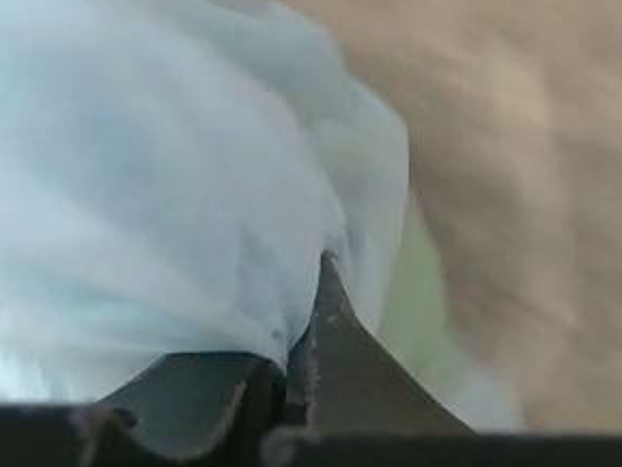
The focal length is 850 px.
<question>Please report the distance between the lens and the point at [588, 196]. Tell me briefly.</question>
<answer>Seen from the camera, the point at [588, 196] lies at a depth of 0.305 m.</answer>
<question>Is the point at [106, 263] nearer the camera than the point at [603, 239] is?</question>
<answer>Yep</answer>
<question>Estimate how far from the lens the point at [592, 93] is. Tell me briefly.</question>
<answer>From where the picture was taken, the point at [592, 93] is about 0.305 m away.</answer>
